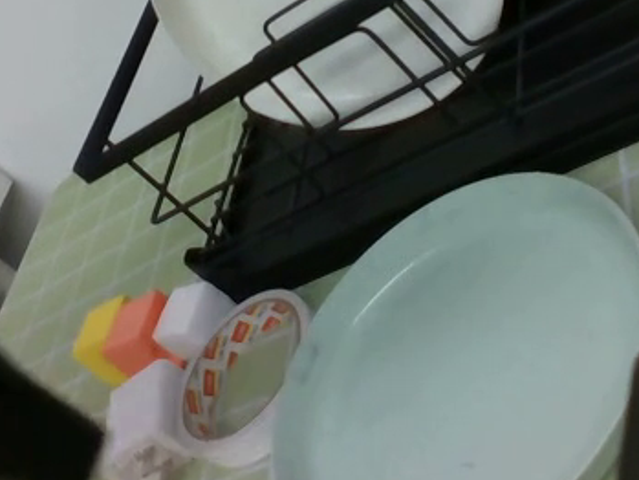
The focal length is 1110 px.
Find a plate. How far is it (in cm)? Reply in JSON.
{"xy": [453, 402], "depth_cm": 44.1}
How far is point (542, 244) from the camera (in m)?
0.46
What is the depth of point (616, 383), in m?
0.39
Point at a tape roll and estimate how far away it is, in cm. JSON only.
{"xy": [270, 319], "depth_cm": 57.4}
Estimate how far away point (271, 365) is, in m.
0.55
